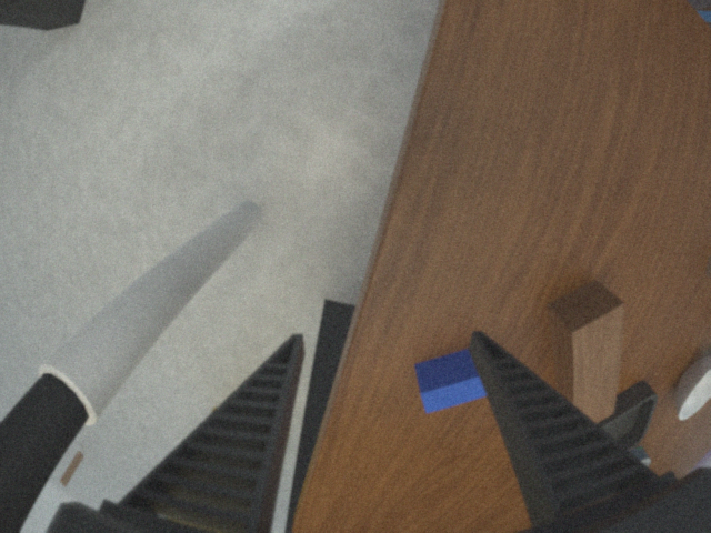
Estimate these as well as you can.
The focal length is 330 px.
range to the bowl seen at (x=690, y=383) from gripper tips (centimeters)	41.3
the block seen at (x=588, y=348) left/right of gripper	right
TCP line-up move for the block seen at (x=448, y=381) (centimeters; positive means right and down)	[4.7, 7.6]
TCP lateral offset to point (x=507, y=103) (centimeters; use signs: + is right)	7.2
